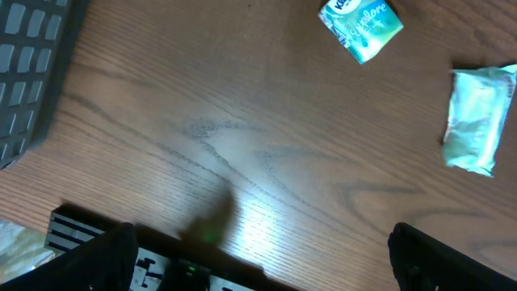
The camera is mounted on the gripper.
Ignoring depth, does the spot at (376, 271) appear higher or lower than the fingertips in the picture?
lower
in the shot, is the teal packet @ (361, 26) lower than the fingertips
no
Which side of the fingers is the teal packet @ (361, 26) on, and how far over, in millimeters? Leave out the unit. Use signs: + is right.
106
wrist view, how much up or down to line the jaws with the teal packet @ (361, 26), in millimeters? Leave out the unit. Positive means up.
65
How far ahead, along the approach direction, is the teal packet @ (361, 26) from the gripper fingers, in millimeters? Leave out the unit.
227
